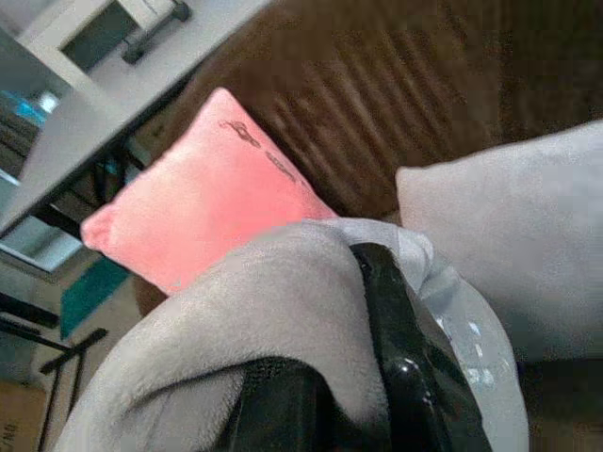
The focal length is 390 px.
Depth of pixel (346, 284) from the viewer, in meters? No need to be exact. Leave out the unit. 0.07
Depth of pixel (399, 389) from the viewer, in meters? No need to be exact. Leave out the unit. 0.06
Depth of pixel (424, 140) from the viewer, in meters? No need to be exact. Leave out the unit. 0.60
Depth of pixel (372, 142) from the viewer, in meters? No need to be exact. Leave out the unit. 0.61
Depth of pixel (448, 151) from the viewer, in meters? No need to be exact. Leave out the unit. 0.61
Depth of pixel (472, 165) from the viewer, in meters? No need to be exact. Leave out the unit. 0.44
